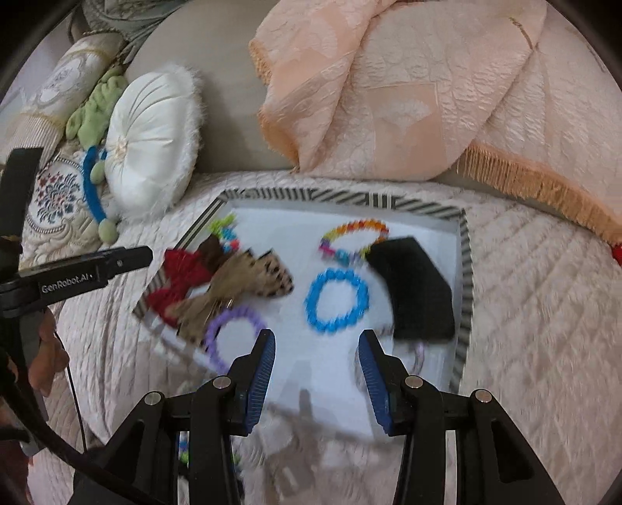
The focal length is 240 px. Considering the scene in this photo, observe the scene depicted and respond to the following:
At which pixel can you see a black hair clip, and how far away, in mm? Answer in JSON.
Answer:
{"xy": [417, 286], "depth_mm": 166}

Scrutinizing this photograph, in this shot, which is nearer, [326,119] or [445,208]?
[445,208]

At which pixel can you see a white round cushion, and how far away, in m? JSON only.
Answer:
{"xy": [151, 143], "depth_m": 0.326}

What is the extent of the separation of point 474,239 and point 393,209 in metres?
0.102

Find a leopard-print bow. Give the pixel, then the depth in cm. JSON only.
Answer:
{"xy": [248, 285], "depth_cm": 20.9}

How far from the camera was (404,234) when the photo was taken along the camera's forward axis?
0.808 ft

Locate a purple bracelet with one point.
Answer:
(230,330)

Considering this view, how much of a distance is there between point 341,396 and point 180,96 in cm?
53.5

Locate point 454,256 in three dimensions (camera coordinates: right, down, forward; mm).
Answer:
(145, -20, 216)

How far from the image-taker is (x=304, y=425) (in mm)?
160

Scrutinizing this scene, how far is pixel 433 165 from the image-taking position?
0.859ft

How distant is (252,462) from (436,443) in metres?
0.165

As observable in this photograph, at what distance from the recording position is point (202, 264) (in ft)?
0.849

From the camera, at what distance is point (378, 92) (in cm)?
23.6

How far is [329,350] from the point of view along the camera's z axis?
192mm

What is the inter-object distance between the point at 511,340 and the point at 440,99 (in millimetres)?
267

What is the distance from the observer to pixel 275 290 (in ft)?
0.759

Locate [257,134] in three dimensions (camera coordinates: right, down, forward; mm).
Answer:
(-110, -279, 406)

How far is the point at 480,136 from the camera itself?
0.199 meters

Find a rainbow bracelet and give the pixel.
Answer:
[353, 237]

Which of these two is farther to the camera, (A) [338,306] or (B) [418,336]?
(A) [338,306]

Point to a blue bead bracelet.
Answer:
(336,300)

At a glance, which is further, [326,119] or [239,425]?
[326,119]
